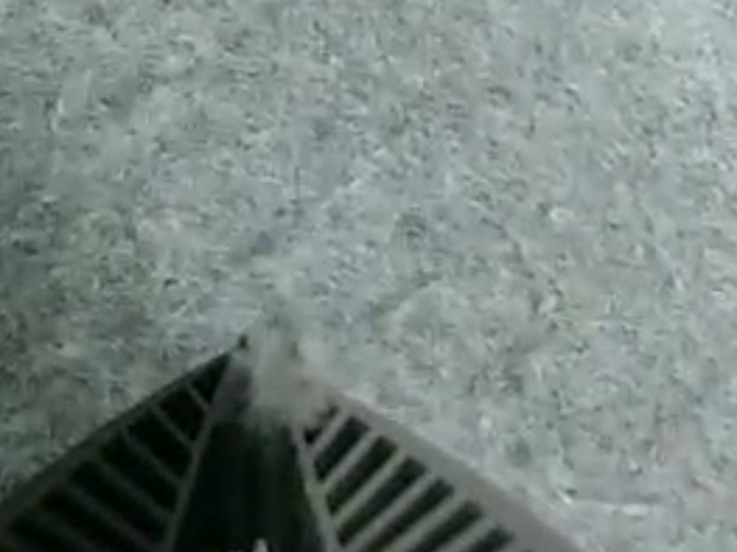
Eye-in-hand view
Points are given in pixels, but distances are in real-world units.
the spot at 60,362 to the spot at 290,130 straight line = 2.7 in
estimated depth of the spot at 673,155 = 11.4 in
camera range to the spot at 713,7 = 12.6 in
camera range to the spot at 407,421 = 8.9 in
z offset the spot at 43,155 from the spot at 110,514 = 4.3 in
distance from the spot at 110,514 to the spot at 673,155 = 8.3 in
